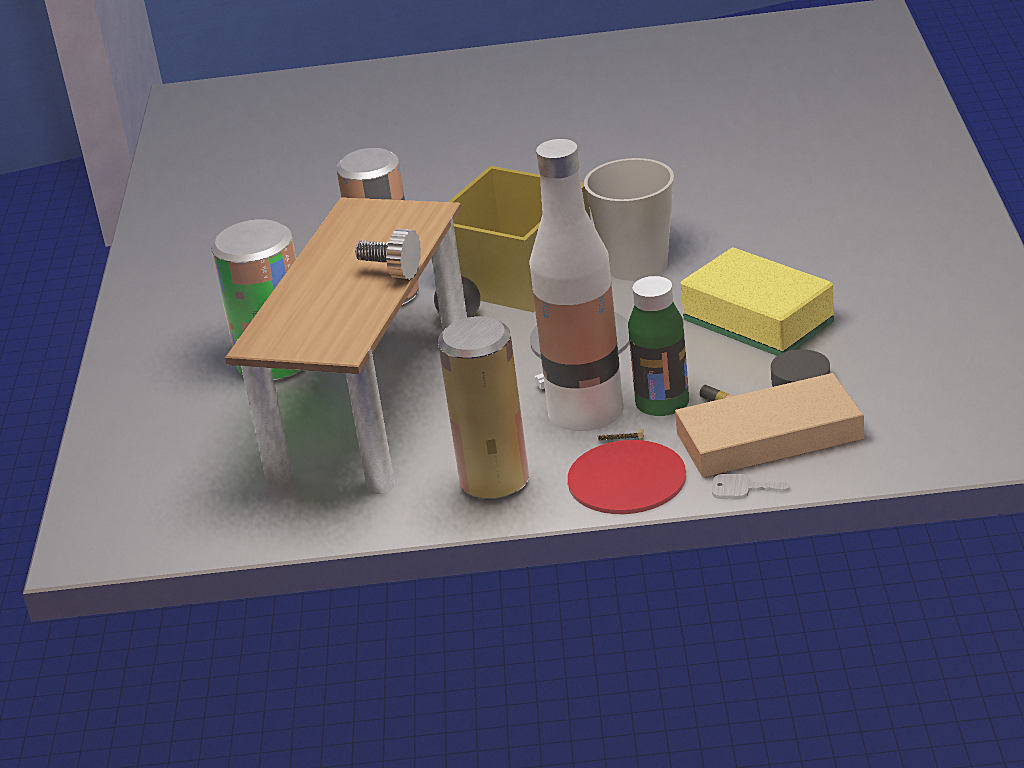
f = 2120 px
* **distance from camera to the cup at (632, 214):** 1.79 m.
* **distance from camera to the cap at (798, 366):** 1.66 m.
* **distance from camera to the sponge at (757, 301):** 1.71 m.
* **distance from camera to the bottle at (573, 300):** 1.58 m.
